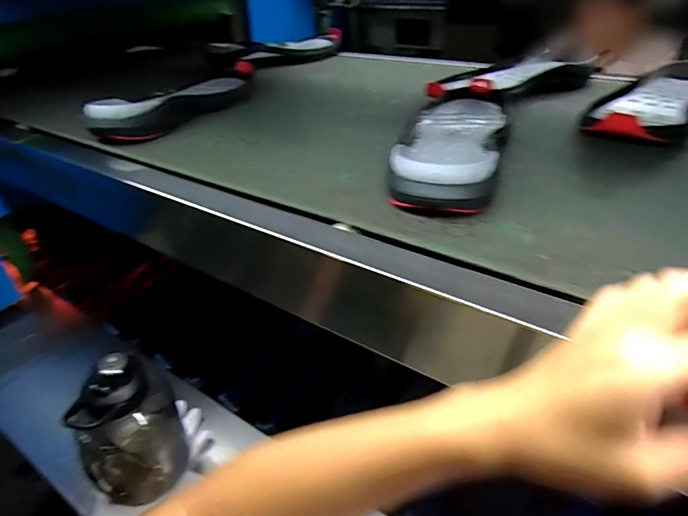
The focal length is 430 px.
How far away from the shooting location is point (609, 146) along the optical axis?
0.597 m

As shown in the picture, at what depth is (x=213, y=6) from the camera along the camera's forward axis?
1.067 metres

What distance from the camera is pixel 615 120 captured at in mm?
527

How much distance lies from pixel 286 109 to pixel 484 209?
425mm

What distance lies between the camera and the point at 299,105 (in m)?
0.737

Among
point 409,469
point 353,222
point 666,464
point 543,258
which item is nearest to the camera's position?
point 666,464

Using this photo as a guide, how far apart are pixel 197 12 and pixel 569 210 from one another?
1013mm

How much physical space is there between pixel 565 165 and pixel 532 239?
22.9 cm

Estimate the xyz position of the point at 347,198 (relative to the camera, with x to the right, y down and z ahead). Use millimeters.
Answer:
(3, -65, 469)

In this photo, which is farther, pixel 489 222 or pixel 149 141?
pixel 149 141

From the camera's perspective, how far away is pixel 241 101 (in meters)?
0.708

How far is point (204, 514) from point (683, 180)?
0.597 meters

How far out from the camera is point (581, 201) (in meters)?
0.465

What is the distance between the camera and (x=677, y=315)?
0.635 feet

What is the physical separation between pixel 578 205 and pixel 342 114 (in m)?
0.423

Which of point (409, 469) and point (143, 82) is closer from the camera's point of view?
point (409, 469)

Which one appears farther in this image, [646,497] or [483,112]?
[483,112]

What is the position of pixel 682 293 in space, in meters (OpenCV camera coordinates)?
(0.145, 0.015, 0.192)

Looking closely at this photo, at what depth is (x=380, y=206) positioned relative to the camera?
44.9 centimetres

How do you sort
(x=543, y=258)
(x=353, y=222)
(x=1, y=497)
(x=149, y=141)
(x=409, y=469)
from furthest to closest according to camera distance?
1. (x=1, y=497)
2. (x=149, y=141)
3. (x=353, y=222)
4. (x=543, y=258)
5. (x=409, y=469)

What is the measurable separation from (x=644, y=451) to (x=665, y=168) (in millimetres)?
490

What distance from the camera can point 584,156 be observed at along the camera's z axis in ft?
1.920

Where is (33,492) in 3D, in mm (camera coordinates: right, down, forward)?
(-787, 596, 1053)
